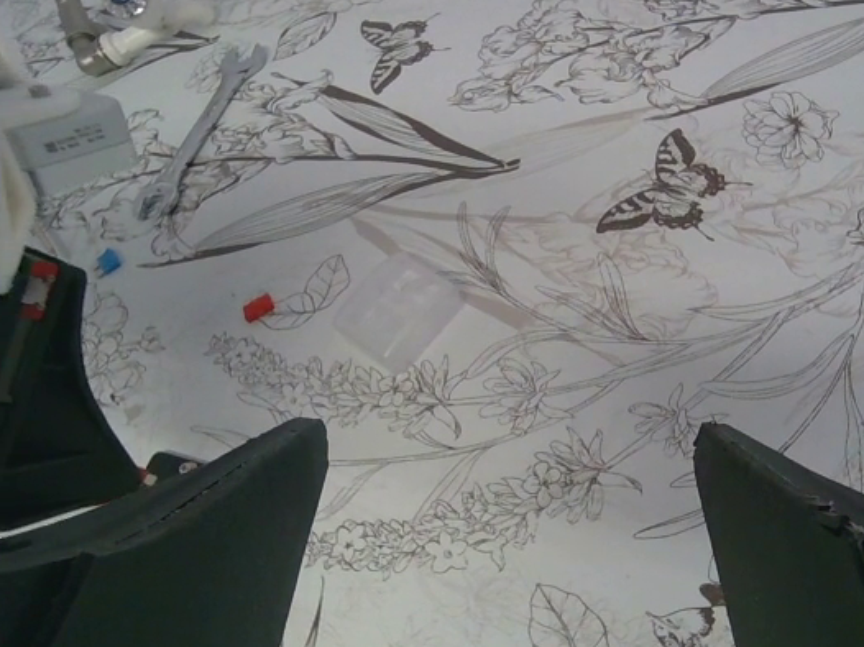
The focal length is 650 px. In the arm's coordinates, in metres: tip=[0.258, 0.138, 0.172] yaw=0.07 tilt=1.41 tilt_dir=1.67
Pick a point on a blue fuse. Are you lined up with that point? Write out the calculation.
Blue fuse: at (110, 260)
Going straight down, the gripper lands at: (585, 582)
Error right in the picture ≈ -0.324 m
Error up in the picture ≈ 0.230 m
Picture right, in the arm's axes = (cos(yaw), sin(yaw)) = (cos(0.07), sin(0.07)) = (0.998, 0.070)
Picture up, in the arm's axes = (-sin(yaw), cos(yaw)) = (-0.070, 0.998)
Move = error right * picture right + error up * picture up = -0.324 * (0.998, 0.070) + 0.230 * (-0.070, 0.998) = (-0.339, 0.207) m
Target = tip + move = (0.258, 0.138) + (-0.339, 0.207) = (-0.081, 0.345) m
Length of the move = sqrt((-0.339)^2 + 0.207^2) = 0.397 m
Lined up (within 0.02 m)? 0.397 >= 0.02, so no
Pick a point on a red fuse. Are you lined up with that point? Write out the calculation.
Red fuse: at (260, 306)
Going straight down, the gripper lands at: (585, 582)
Error right in the picture ≈ -0.194 m
Error up in the picture ≈ 0.173 m
Picture right, in the arm's axes = (cos(yaw), sin(yaw)) = (cos(0.07), sin(0.07)) = (0.998, 0.070)
Picture up, in the arm's axes = (-sin(yaw), cos(yaw)) = (-0.070, 0.998)
Move = error right * picture right + error up * picture up = -0.194 * (0.998, 0.070) + 0.173 * (-0.070, 0.998) = (-0.206, 0.159) m
Target = tip + move = (0.258, 0.138) + (-0.206, 0.159) = (0.052, 0.297) m
Length of the move = sqrt((-0.206)^2 + 0.159^2) = 0.260 m
Lined up (within 0.02 m)? 0.260 >= 0.02, so no
